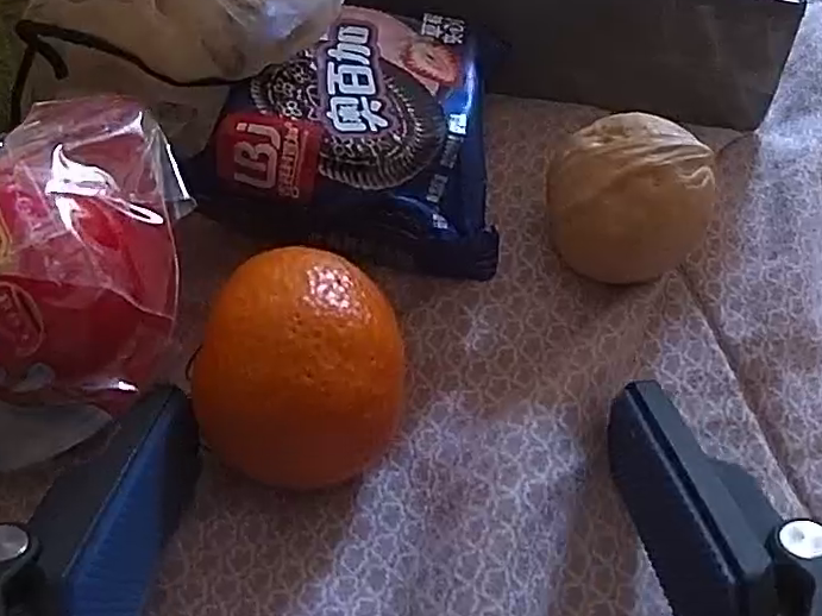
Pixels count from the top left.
The true width of the tan wrinkled walnut at 629,196 is 0.032 meters.
The 3D distance between the tan wrinkled walnut at 629,196 and the glossy blue biscuit packet at 362,132 comes to 0.050 meters.
The distance between the lens and the glossy blue biscuit packet at 362,132 is 0.135 meters.
